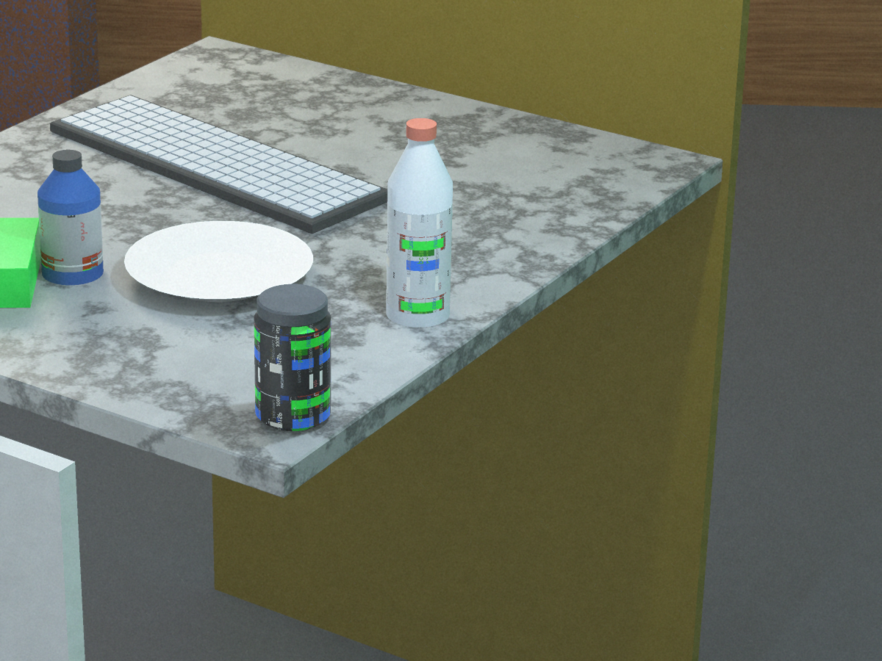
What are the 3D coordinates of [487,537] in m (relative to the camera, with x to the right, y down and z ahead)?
(0.063, 0.279, 3.378)

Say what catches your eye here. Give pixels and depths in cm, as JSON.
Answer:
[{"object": "keyboard", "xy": [222, 163], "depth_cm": 287.7}, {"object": "jar", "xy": [292, 357], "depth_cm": 229.7}]

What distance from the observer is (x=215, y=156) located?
9.493 feet

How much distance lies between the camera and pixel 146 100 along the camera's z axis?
3.057m

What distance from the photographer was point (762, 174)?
5.182 m

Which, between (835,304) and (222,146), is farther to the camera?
(835,304)

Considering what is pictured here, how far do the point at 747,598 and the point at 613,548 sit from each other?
0.506m

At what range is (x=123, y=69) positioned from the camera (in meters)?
5.538

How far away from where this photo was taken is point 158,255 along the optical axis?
2.659m

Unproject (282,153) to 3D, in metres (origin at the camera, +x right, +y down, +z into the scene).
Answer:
(-0.184, -0.205, 2.910)

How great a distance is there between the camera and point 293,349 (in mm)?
2293

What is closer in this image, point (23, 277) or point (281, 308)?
point (281, 308)

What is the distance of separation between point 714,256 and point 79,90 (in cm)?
211.0

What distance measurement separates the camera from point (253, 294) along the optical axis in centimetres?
256.4

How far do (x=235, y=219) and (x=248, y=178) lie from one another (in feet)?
0.263

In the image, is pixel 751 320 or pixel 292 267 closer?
pixel 292 267

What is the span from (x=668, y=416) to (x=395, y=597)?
57.2 cm

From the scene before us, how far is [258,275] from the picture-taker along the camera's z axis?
8.644ft
